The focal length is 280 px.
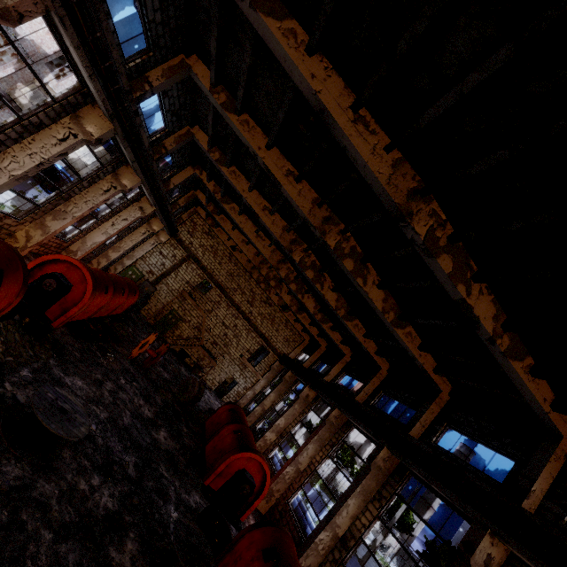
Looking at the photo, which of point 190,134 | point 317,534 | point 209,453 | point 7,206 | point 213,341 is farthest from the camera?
point 213,341

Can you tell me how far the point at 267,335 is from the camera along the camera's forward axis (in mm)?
29250

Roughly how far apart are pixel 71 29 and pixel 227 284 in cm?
2285

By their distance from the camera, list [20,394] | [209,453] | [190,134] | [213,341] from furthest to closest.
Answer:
[213,341] > [190,134] > [209,453] > [20,394]

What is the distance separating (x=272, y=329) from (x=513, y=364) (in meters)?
22.8

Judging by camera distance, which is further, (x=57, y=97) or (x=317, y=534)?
(x=317, y=534)

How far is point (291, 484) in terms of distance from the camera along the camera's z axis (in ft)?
49.8

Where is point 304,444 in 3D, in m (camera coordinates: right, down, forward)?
(1.16, 9.00, 15.86)

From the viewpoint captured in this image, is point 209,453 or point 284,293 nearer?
point 209,453

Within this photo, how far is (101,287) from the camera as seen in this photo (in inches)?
502

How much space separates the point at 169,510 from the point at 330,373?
1420 cm

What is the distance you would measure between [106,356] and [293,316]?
19.2 m

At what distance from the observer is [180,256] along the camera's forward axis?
89.8ft

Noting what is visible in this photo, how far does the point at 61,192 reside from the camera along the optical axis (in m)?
12.4

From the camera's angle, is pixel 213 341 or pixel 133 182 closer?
pixel 133 182

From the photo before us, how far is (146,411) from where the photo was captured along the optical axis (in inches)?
500

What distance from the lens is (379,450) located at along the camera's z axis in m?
11.9

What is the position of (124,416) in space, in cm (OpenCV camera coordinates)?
(-586, 491, 1045)

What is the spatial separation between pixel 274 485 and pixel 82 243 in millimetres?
17666

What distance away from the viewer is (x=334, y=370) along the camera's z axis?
21172 millimetres

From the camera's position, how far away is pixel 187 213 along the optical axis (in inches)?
1079

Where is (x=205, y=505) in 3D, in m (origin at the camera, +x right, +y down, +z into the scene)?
(-2.94, 8.32, 10.62)

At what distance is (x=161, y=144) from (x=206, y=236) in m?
14.0
